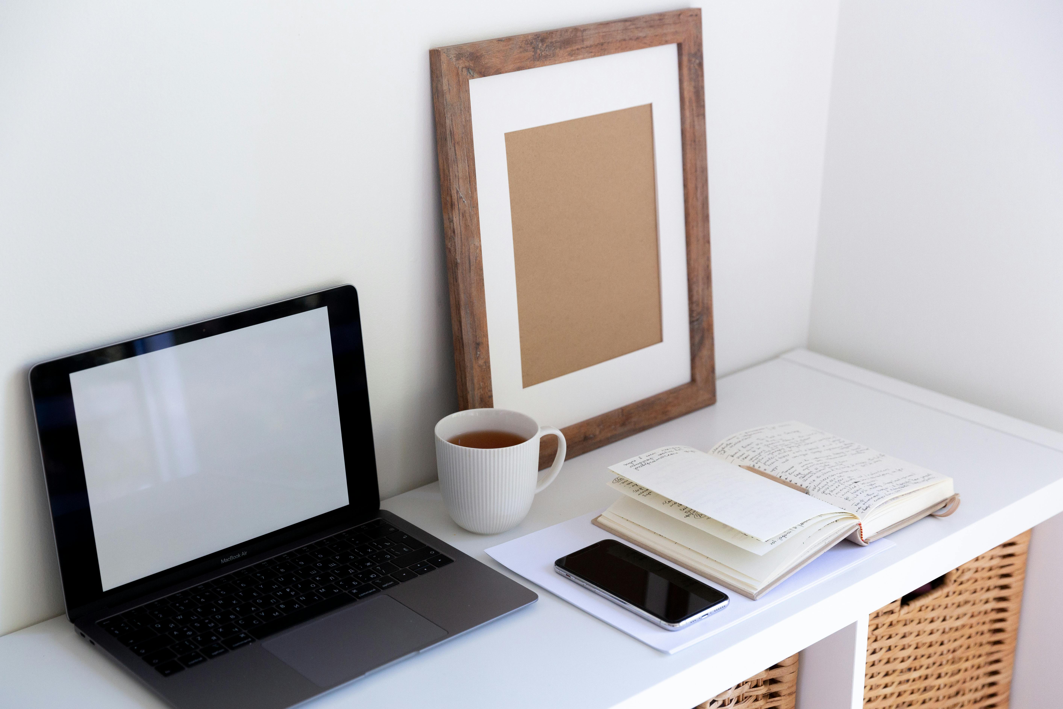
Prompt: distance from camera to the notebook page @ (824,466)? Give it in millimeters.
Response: 1220 millimeters

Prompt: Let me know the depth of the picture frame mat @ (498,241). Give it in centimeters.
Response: 122.0 centimeters

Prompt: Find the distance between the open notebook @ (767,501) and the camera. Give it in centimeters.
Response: 113.5 centimeters

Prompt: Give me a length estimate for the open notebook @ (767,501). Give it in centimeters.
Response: 26.9 centimeters

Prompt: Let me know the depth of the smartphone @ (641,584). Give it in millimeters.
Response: 1105 millimeters

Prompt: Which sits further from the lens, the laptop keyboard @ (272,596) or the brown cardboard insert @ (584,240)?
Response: the brown cardboard insert

